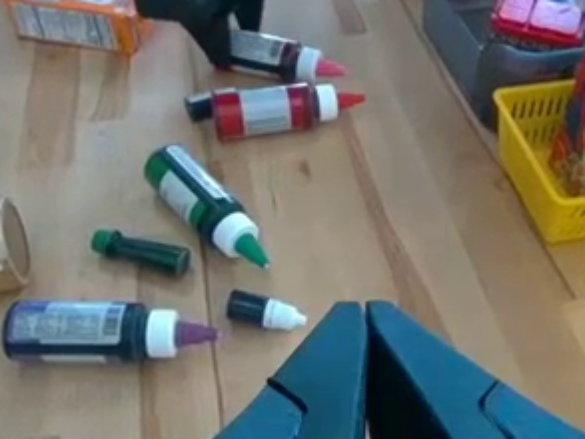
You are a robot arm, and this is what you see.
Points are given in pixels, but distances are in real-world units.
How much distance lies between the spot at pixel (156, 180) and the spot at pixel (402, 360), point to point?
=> Looks like 387 mm.
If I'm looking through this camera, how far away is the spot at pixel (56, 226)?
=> Roughly 458 mm from the viewpoint.
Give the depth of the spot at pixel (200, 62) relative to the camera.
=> The depth is 581 mm.
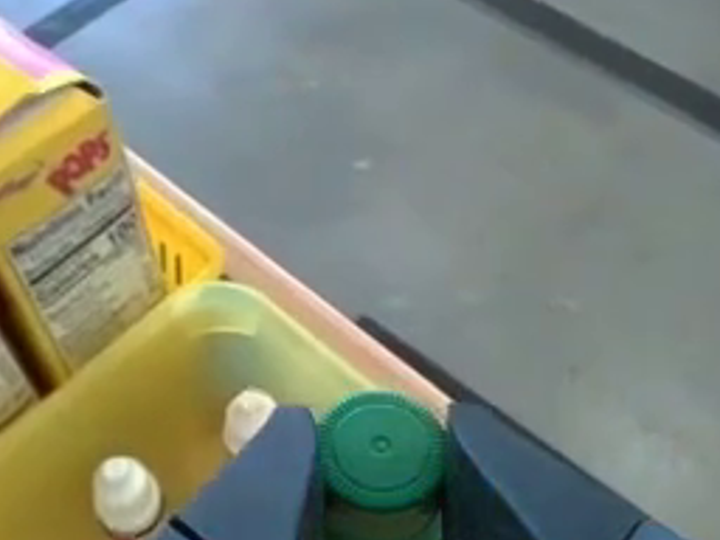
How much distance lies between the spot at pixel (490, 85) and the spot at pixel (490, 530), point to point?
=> Looks like 1563 mm.
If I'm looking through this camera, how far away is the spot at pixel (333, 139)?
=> Roughly 1516 mm from the viewpoint.
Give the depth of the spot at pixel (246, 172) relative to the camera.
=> The depth is 1470 mm.
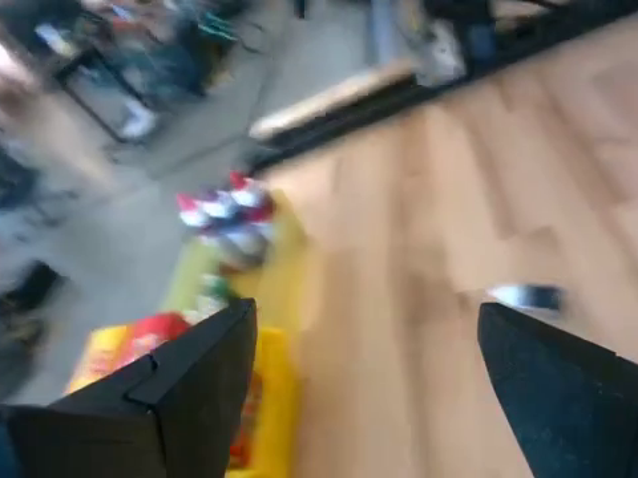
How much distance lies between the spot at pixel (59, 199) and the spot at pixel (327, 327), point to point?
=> Looks like 4775 mm.
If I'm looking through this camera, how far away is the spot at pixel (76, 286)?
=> Roughly 2869 mm from the viewpoint.
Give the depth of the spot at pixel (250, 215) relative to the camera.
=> The depth is 465 mm.
